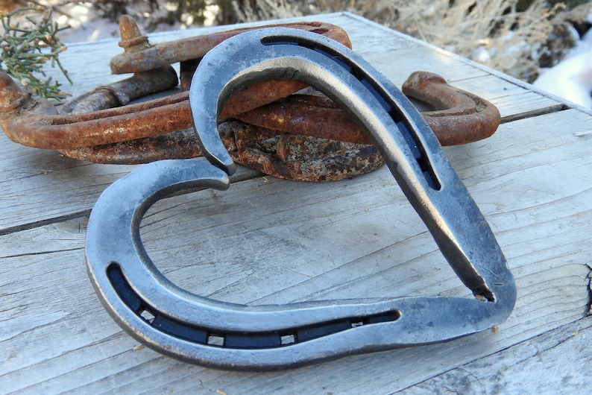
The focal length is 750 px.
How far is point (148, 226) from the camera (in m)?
0.264
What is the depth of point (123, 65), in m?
0.310
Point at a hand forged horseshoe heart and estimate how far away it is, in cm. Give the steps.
Position in the image: (297, 320)
Opposite edges: (86, 245), (482, 215)
Span in the image = √((482 − 86)² + (245 − 215)²) = 397 px
Real span ≈ 12.0 cm
Depth = focal length × real span ÷ span in the image = 750 × 12.0 ÷ 397 = 22.7 cm
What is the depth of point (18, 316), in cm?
23.2
